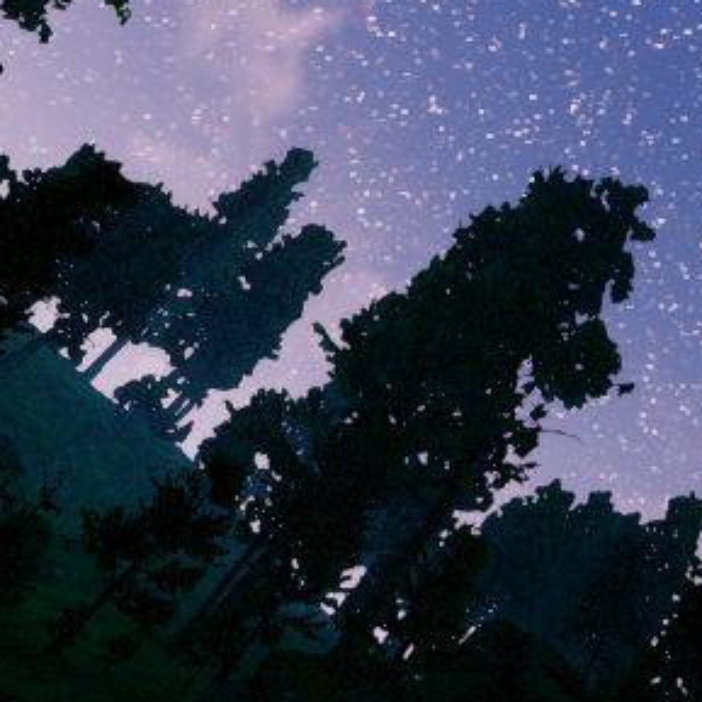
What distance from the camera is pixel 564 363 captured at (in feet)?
219

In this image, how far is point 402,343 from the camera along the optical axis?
72295mm

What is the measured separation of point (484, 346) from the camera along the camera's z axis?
238 feet

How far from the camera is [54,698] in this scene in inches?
1112

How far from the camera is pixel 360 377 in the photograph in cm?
8078

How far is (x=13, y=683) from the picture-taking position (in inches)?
1089

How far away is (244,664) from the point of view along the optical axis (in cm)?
7035
